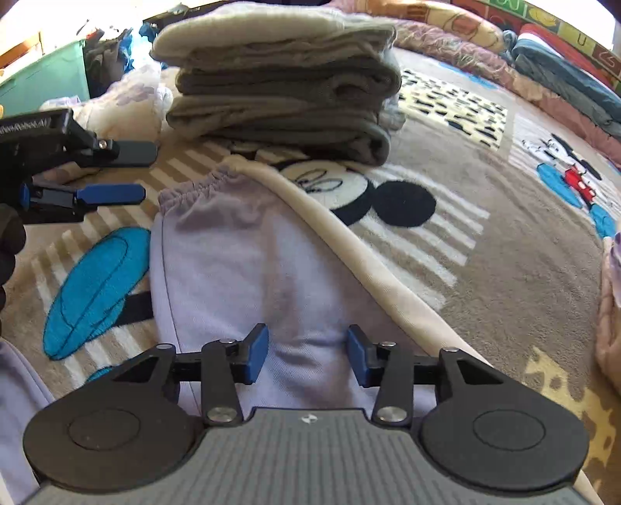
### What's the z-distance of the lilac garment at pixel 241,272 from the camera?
17.9 cm

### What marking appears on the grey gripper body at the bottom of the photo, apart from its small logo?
Parallel ridges

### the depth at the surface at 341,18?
19.4 cm

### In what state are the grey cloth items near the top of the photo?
They are folded and stacked in a pile.

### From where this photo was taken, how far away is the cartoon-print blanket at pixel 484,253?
20.1 cm

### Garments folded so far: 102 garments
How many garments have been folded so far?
102 garments

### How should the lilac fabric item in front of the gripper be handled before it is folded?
Grasp its edges gently and smooth it flat.

